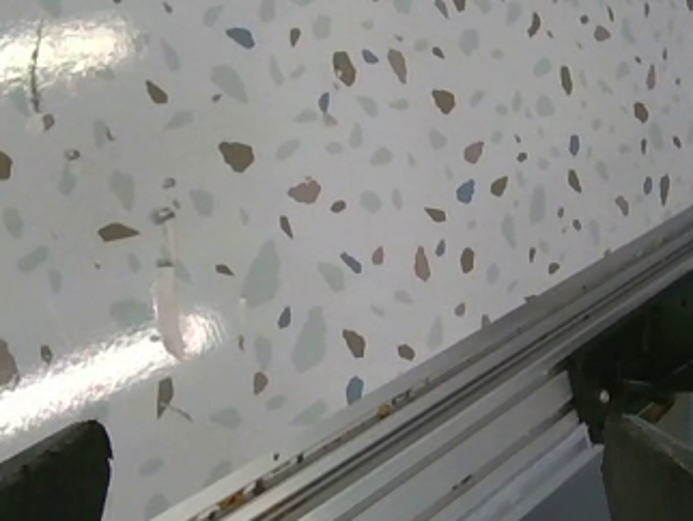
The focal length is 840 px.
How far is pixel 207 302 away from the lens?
402mm

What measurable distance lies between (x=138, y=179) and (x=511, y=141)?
264 mm

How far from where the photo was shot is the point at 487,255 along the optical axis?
20.89 inches

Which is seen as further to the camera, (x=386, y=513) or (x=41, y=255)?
(x=386, y=513)

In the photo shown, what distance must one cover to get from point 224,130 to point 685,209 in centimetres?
44.5

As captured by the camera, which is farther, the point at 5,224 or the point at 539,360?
the point at 539,360

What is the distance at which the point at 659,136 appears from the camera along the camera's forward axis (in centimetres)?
66.9

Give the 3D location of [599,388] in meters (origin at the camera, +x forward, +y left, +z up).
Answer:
(0.581, -0.179, -0.091)

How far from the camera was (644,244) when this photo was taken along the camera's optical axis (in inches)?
26.01

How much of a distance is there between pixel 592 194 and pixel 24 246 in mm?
404

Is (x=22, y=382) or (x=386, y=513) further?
(x=386, y=513)

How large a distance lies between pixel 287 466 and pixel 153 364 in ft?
0.325

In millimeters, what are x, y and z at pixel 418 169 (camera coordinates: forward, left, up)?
(494, -43, 53)

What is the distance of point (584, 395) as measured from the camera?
0.577 metres

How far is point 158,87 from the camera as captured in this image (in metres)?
0.391

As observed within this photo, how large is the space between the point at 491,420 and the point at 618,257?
189 mm

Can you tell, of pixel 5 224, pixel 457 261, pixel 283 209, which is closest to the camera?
pixel 5 224

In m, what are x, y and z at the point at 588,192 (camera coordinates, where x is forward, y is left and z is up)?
(0.601, -0.176, 0.049)

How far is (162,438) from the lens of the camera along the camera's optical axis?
38.4cm

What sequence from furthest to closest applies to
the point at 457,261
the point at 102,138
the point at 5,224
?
the point at 457,261 > the point at 102,138 > the point at 5,224

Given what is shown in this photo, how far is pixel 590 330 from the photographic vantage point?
599mm

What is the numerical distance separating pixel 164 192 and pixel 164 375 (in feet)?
0.273

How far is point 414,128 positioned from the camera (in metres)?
0.493
